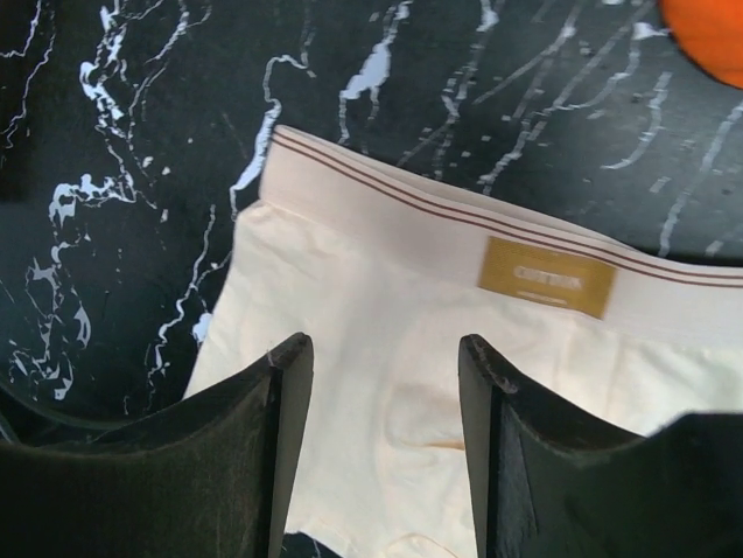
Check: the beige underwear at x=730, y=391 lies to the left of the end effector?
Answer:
nope
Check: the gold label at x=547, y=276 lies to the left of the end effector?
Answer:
nope
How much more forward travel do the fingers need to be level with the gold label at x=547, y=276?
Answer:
approx. 61 mm
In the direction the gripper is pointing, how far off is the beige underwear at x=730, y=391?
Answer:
approx. 19 mm
